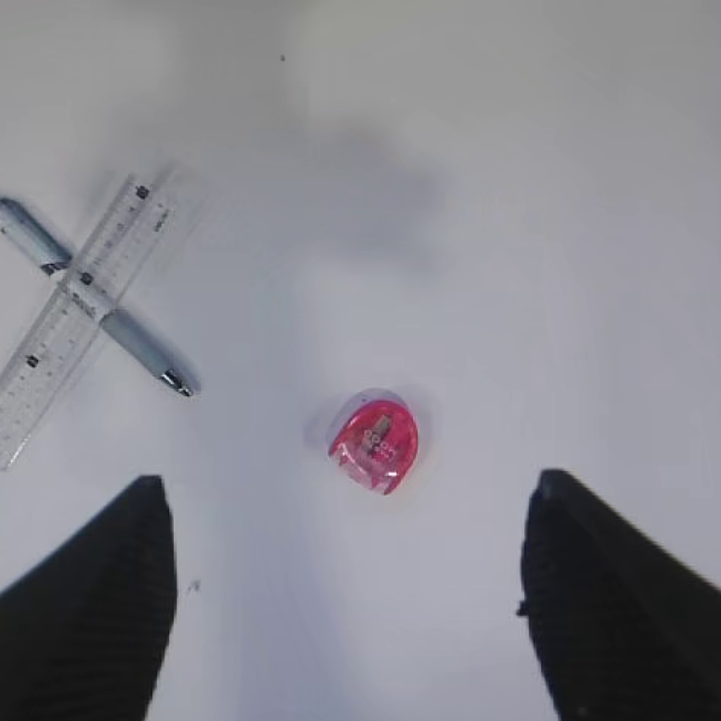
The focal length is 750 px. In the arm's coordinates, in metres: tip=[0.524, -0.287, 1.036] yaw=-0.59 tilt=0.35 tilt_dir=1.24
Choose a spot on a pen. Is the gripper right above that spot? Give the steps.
Pen: at (6, 214)
Spot straight below the gripper: (379, 345)
Gap right in the image ≈ -0.183 m
Gap up in the image ≈ 0.064 m
Image right, in the arm's axes = (cos(yaw), sin(yaw)) = (cos(-0.59), sin(-0.59)) = (0.831, -0.556)
Image up, in the arm's axes = (-sin(yaw), cos(yaw)) = (0.556, 0.831)
Move = gap right × image right + gap up × image up = -0.183 × (0.831, -0.556) + 0.064 × (0.556, 0.831) = (-0.116, 0.155) m
Target = tip + move = (0.524, -0.287) + (-0.116, 0.155) = (0.408, -0.132) m
Length of the move = √((-0.116)² + 0.155²) = 0.194 m
Lined up (within 0.02 m)? 0.194 ≥ 0.02, so no
